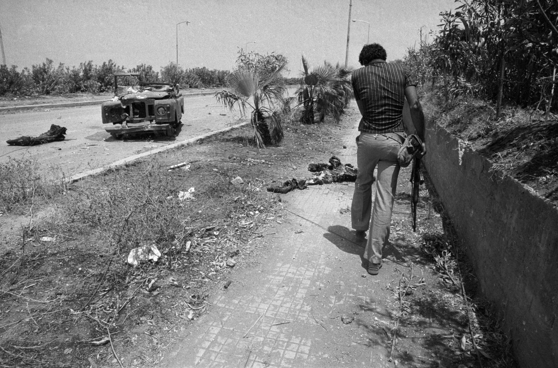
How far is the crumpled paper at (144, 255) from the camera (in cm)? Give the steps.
Opposite edges: (127, 260), (161, 253)
Physical span ≈ 32.8 cm
Apparent span = √((161 − 127)² + (260 − 253)²) = 35 px
Focal length ≈ 430 px
Distance = focal length × physical span / apparent span = 430 × 32.8 / 35 = 403.0 cm
